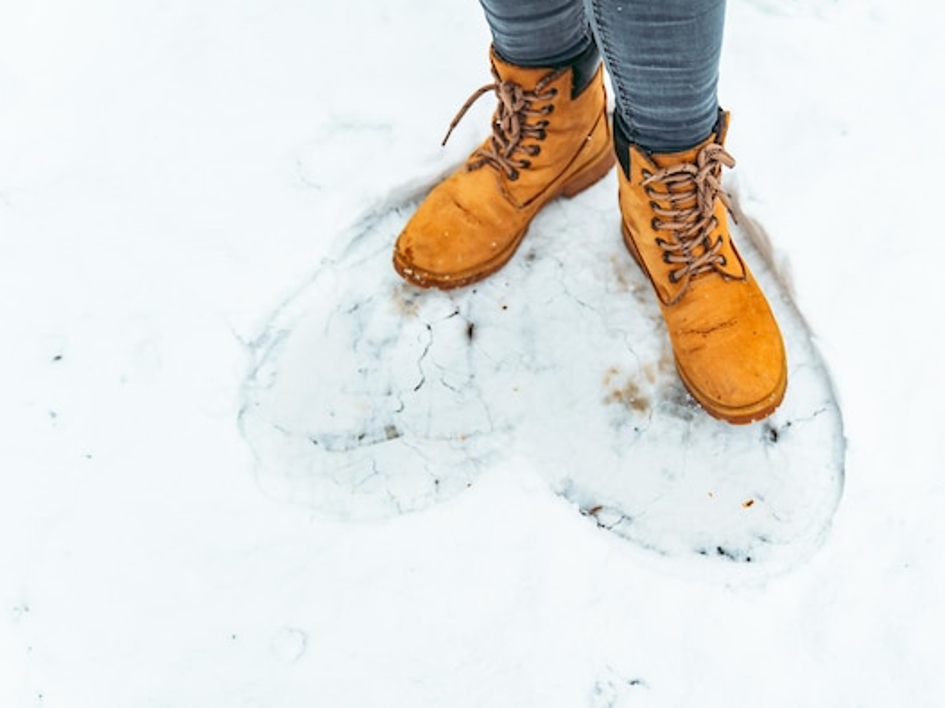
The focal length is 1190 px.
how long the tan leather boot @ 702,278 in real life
26.4 cm.
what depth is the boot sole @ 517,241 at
110.4 cm.
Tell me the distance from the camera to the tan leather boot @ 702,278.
100.8 cm.
